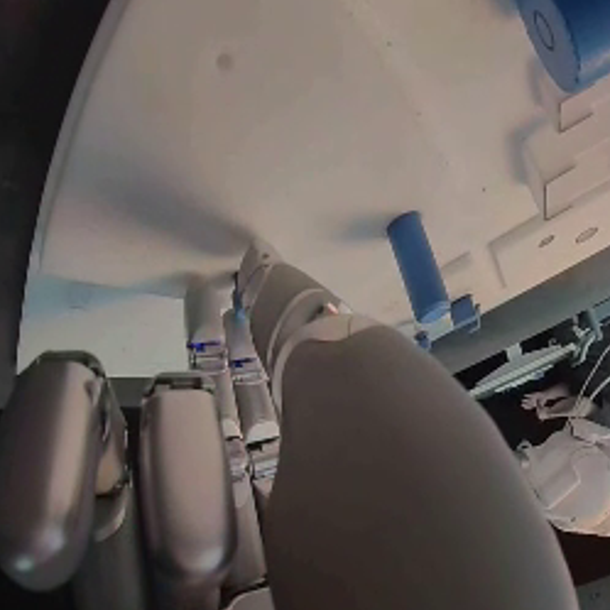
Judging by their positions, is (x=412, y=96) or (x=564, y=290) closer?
(x=412, y=96)

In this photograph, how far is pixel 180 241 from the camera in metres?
0.122

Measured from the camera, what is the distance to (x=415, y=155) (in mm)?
129

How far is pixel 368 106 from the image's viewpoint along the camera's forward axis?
107mm

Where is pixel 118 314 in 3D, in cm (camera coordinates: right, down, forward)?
(-9.3, 0.1, 15.2)

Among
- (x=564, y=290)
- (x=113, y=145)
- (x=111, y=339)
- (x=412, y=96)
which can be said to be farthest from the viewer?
(x=564, y=290)

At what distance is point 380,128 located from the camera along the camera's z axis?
11.5 cm

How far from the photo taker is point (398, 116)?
0.112m

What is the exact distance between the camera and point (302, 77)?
0.092m

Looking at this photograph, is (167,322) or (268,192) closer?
(268,192)

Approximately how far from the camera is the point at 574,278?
0.344m

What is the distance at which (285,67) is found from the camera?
8.8 cm

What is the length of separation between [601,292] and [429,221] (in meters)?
0.555

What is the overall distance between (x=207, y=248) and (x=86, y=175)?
5.3cm

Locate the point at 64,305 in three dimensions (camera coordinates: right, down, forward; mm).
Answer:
(-109, -5, 129)

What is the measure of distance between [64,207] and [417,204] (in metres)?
0.145

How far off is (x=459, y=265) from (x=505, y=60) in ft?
0.459

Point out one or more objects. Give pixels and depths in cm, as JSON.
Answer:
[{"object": "lone peg", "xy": [412, 268], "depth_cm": 13.2}]
